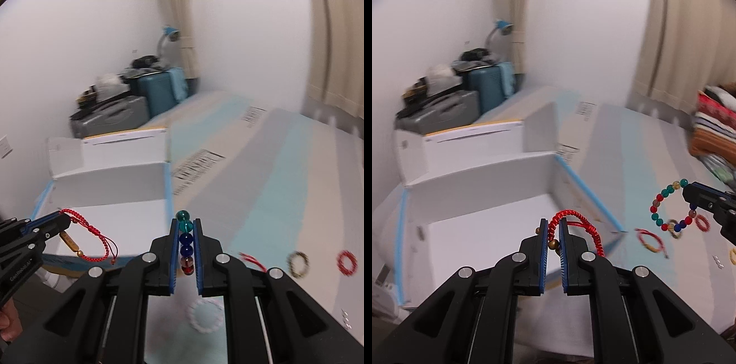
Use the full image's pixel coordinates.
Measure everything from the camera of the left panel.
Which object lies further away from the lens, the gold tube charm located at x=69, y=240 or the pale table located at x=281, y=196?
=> The pale table, by depth.
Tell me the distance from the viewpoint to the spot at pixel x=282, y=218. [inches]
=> 15.1 in, roughly.
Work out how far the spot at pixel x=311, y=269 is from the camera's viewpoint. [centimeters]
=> It's 26.3 cm away.
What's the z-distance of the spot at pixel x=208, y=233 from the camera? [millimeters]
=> I'd estimate 374 mm.
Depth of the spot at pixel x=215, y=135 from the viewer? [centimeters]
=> Estimated at 74.6 cm.
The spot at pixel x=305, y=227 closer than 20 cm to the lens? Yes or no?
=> No.
